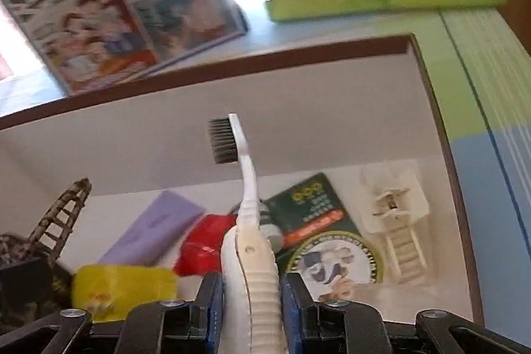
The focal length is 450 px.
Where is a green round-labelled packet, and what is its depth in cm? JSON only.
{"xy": [322, 229], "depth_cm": 31.3}
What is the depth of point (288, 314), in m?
0.106
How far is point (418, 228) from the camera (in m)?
0.254
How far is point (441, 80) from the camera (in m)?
0.367
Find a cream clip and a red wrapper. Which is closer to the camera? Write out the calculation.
Cream clip: at (397, 229), depth ≈ 25.7 cm
Red wrapper: at (205, 250), depth ≈ 28.9 cm
Compare the depths: 25.7 < 28.9
Closer to the camera: cream clip
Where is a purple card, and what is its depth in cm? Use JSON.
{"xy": [157, 223], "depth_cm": 34.8}
